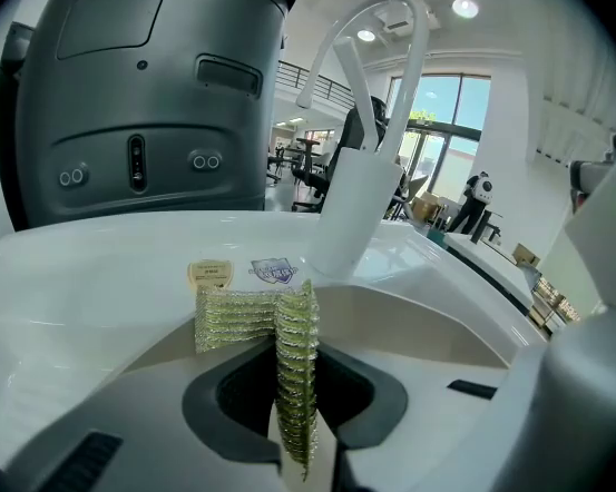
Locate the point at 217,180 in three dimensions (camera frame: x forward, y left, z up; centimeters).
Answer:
(28.1, 16.8, 12.5)

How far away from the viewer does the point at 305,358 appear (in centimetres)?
7.9

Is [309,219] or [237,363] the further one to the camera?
[309,219]

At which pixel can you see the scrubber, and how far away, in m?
(293,369), 0.079 m

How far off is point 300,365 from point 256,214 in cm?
15.8

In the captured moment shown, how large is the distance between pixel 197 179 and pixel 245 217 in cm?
16.8

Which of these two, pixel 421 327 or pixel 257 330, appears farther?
pixel 421 327

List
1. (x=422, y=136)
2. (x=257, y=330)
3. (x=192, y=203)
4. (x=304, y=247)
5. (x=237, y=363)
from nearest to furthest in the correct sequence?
(x=237, y=363) < (x=257, y=330) < (x=304, y=247) < (x=192, y=203) < (x=422, y=136)

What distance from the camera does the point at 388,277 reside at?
0.191 m

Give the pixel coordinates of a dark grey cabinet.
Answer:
(153, 90)

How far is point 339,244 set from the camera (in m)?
0.153

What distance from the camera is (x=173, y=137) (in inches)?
7.45

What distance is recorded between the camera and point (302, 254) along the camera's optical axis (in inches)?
7.16

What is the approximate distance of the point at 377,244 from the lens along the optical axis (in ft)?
0.813

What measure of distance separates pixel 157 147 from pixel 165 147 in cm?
1.2

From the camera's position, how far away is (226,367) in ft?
0.194

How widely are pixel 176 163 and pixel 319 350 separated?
31.9cm

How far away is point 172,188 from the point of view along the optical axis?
8.88 inches

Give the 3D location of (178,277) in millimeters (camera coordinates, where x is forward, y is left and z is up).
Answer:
(100, 93, -22)
